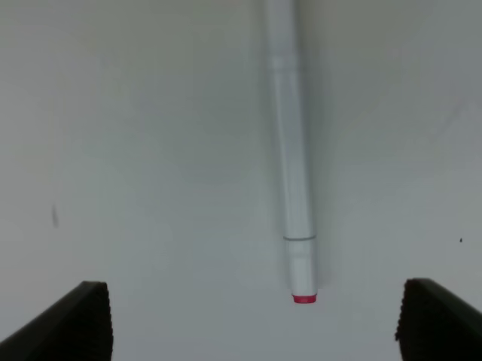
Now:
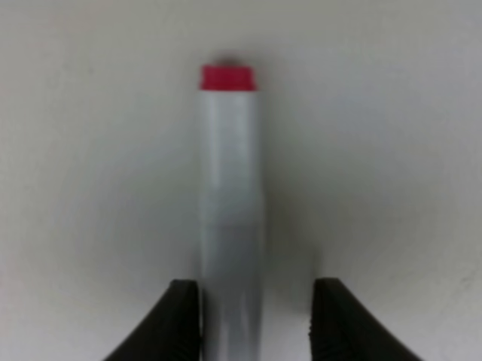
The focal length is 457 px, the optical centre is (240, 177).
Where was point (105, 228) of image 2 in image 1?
[226, 72]
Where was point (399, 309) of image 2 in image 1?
[405, 123]
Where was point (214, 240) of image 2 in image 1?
[290, 76]
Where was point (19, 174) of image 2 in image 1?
[179, 40]
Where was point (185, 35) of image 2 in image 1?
out of view
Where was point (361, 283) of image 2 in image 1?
[381, 107]
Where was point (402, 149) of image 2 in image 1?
[405, 15]
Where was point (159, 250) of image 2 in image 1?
[257, 87]
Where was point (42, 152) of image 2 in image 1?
[192, 25]
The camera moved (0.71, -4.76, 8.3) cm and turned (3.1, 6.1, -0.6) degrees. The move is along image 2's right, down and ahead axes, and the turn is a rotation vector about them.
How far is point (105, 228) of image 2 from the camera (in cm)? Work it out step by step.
Match in image 1: (226, 72)
Lens distortion: small
With the camera's turn undone = (226, 72) rotated by (-3.1, -6.1, 0.6) degrees = (178, 97)
Parallax in y = 97 - 228 = -131 px
Pixels from centre = 97 - 177 = -80 px
Depth = (focal length × move down - pixels from centre × move ahead) / parallax = (457 × (-4.76) - (-80) × 8.3) / (-131) = (-2175.32 - (-664)) / (-131) = -1511.32 / (-131) = 11.5 cm
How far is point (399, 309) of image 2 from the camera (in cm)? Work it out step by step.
Match in image 1: (405, 123)
Lens distortion: small
With the camera's turn undone = (405, 123) rotated by (-3.1, -6.1, 0.6) degrees = (352, 151)
Parallax in y = 151 - 309 = -158 px
Pixels from centre = 151 - 177 = -26 px
Depth = (focal length × move down - pixels from centre × move ahead) / parallax = (457 × (-4.76) - (-26) × 8.3) / (-158) = (-2175.32 - (-215.8)) / (-158) = -1959.52 / (-158) = 12.4 cm
